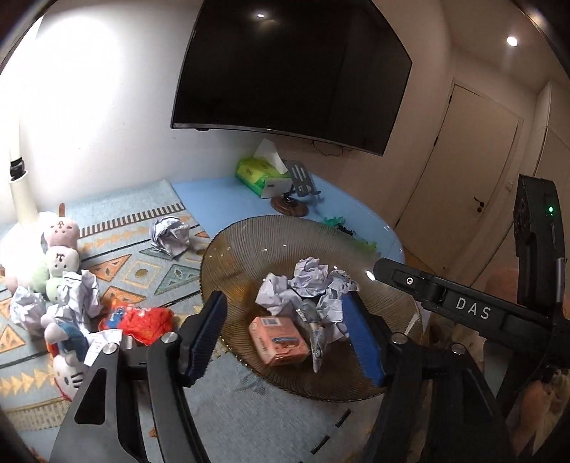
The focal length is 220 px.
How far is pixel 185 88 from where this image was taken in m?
0.27

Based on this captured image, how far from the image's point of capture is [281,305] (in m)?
0.23

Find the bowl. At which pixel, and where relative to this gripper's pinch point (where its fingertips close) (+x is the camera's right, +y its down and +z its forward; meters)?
(228, 249), offset (-0.063, -0.021, 0.120)

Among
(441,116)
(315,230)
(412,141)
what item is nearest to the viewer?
(315,230)

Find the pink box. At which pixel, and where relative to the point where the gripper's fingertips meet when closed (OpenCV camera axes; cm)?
[280, 340], offset (-0.2, 6.0, 5.6)

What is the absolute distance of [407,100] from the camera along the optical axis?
92.8 centimetres

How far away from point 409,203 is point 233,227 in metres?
2.37

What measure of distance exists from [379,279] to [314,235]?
18.9 centimetres

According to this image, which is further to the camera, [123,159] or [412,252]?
[412,252]

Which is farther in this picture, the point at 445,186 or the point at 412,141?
the point at 445,186

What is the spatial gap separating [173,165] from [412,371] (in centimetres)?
52.3

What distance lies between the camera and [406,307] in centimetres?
24.7

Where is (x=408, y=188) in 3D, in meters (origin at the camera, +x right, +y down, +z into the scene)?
(1.277, -0.500, 1.927)

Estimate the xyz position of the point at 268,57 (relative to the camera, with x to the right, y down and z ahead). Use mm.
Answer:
(-28, -346, 316)

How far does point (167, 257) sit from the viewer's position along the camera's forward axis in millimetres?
286

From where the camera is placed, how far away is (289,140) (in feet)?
2.03

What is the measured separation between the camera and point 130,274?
9.46 inches

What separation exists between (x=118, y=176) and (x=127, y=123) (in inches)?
4.45

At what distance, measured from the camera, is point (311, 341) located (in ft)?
0.64
